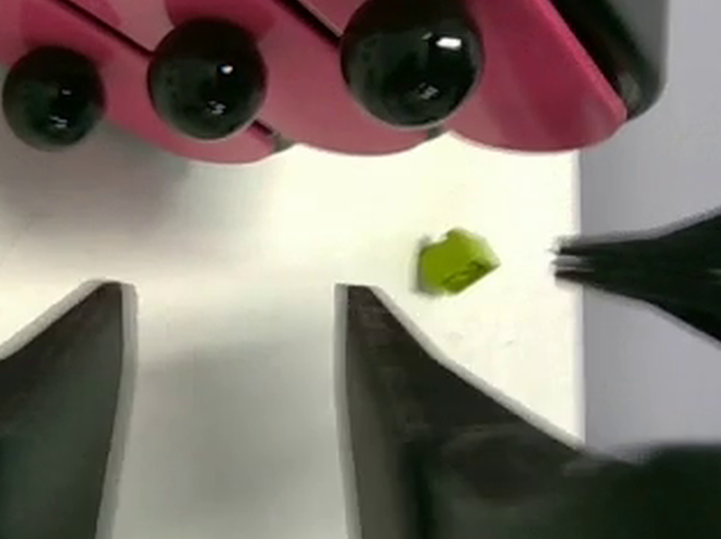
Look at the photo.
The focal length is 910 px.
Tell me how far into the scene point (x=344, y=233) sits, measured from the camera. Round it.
around 46 cm
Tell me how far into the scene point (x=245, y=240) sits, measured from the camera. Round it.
around 39 cm
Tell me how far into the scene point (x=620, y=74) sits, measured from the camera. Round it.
around 23 cm
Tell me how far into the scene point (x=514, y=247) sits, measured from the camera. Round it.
around 65 cm
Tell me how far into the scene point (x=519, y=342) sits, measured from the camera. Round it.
around 65 cm
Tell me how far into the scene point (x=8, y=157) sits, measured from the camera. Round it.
around 28 cm
